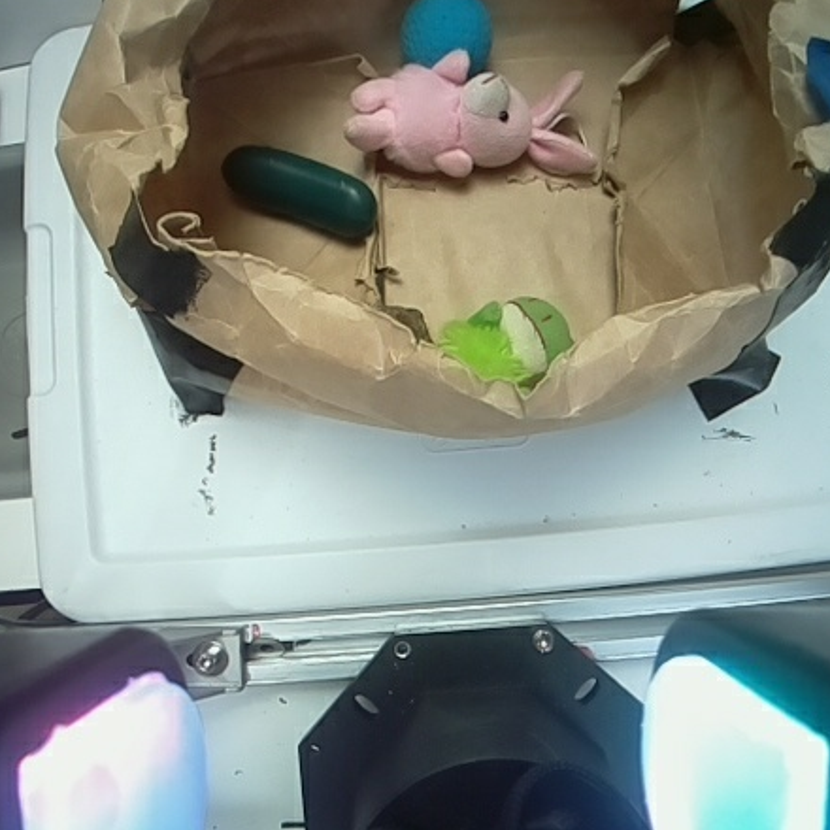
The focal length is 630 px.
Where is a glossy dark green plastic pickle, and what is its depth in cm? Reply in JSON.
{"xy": [300, 193], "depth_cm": 26.8}
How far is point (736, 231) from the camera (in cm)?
27.3
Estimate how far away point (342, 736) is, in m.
0.262
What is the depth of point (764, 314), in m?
0.167
